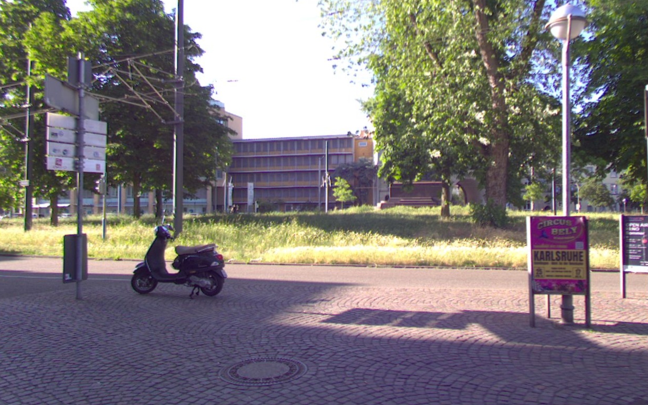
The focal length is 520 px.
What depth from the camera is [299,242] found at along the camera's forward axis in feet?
66.3

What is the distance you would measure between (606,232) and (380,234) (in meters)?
9.39

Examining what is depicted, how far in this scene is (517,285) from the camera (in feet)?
34.2

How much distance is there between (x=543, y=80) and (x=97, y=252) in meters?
19.0

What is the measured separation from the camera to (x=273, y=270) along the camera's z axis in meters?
14.6

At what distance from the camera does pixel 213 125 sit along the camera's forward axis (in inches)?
1029

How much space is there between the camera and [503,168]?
66.3 ft

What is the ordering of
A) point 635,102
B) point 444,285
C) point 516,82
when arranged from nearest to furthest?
point 444,285
point 516,82
point 635,102

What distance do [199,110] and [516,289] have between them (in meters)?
19.9

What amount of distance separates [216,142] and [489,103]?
51.8ft

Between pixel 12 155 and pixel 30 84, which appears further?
pixel 12 155

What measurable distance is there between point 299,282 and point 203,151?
1684cm

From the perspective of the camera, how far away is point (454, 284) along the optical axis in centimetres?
1064

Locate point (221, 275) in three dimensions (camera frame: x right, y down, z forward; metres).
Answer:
(-1.63, 1.14, 8.47)

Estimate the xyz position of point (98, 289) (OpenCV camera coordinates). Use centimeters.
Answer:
(-440, 166, 1041)

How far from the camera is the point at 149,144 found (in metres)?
25.7

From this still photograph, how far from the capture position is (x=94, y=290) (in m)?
10.4

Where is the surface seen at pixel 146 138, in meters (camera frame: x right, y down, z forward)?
(-8.51, -2.96, 25.36)

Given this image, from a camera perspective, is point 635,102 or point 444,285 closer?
point 444,285

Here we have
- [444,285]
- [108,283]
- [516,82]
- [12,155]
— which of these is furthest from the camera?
[12,155]

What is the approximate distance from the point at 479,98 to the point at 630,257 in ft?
45.8

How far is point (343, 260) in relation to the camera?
585 inches

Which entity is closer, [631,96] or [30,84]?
[631,96]
